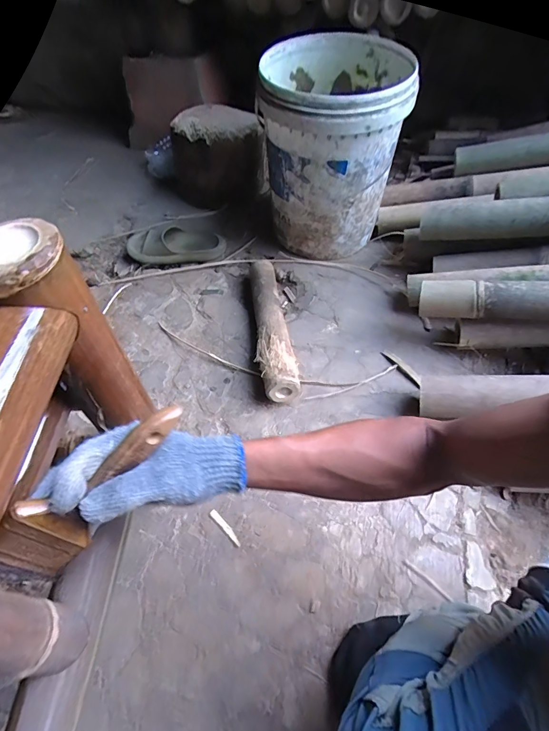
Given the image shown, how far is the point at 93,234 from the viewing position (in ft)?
3.354

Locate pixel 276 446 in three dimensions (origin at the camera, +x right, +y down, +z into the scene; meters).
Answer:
(0.002, 0.077, 0.359)

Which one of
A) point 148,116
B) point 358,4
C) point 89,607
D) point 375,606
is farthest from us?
point 148,116

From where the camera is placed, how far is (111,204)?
1.074 m

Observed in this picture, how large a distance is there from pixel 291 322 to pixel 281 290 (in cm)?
11.8

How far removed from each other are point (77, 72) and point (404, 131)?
3.506 feet

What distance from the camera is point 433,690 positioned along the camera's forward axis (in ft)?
0.761

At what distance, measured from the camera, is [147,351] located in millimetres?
823

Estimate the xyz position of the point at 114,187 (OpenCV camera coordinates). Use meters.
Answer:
(-0.468, -0.524, 1.109)

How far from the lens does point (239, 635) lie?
525mm

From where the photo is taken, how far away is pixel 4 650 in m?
0.239

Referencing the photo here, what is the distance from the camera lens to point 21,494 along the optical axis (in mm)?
331

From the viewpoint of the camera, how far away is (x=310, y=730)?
0.461m

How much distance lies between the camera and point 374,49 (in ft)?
2.398

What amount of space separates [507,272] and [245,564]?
2.404ft

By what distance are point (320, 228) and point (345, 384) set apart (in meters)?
0.363

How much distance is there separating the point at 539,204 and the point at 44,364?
35.35 inches

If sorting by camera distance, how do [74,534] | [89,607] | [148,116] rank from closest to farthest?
[74,534] → [89,607] → [148,116]

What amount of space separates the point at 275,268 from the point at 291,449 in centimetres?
65.3

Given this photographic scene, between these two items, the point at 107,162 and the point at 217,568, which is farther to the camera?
the point at 107,162

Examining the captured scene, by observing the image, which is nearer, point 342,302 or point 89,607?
point 89,607

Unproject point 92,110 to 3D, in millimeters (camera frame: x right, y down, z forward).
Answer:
(-645, -904, 1337)

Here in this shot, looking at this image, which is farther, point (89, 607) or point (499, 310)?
point (499, 310)
